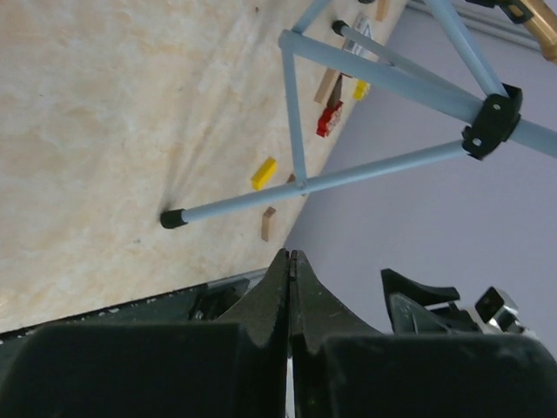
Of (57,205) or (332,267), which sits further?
(332,267)

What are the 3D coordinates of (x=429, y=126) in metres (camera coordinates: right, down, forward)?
(0.359, -0.195, 0.880)

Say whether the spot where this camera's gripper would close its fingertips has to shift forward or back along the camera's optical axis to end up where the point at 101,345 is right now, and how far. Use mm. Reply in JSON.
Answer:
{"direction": "back", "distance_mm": 116}

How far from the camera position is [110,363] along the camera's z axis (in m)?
0.032

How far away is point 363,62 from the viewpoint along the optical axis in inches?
13.41

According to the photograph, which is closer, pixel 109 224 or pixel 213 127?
pixel 109 224

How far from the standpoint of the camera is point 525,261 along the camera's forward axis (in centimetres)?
80.0

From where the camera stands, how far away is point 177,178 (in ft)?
1.292

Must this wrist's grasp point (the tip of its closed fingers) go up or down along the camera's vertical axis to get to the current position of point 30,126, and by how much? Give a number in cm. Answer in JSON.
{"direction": "up", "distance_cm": 7.0}

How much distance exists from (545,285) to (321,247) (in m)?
0.498

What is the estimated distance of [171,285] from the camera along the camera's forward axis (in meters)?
0.496

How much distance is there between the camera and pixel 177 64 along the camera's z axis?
1.037ft

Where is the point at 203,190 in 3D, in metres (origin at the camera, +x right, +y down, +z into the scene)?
(-0.090, -0.022, 0.454)

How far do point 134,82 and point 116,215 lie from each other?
0.120 m

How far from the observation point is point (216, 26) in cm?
33.5

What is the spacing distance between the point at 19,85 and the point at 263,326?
22.2 centimetres

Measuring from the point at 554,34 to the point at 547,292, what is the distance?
0.543 metres

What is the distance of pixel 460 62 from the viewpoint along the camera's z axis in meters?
0.868

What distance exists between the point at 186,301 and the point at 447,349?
560 millimetres

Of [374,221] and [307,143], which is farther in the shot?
[374,221]

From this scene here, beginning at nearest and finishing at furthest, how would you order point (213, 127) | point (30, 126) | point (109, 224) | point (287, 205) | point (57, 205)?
point (30, 126), point (57, 205), point (109, 224), point (213, 127), point (287, 205)

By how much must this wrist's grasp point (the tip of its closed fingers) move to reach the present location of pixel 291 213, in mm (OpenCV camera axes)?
(26, -9, 689)

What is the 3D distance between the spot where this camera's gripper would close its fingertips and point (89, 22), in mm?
200

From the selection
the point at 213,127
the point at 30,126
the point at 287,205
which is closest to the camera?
the point at 30,126

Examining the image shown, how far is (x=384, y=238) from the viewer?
2.943 feet

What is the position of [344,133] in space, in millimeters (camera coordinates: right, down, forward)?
(165, -189, 941)

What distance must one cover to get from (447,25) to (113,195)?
11.55 inches
